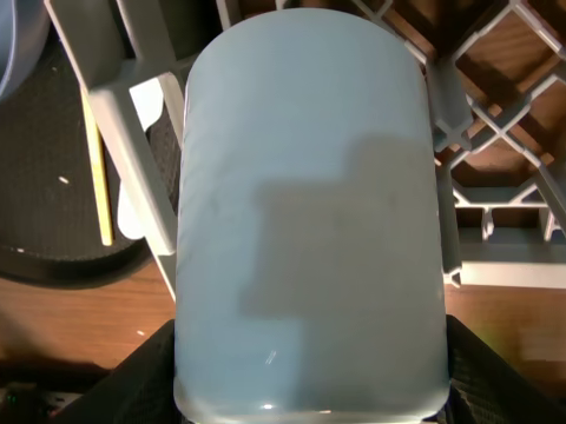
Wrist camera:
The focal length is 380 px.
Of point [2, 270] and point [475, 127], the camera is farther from point [2, 270].
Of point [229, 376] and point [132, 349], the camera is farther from point [132, 349].
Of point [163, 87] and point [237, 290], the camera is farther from point [163, 87].
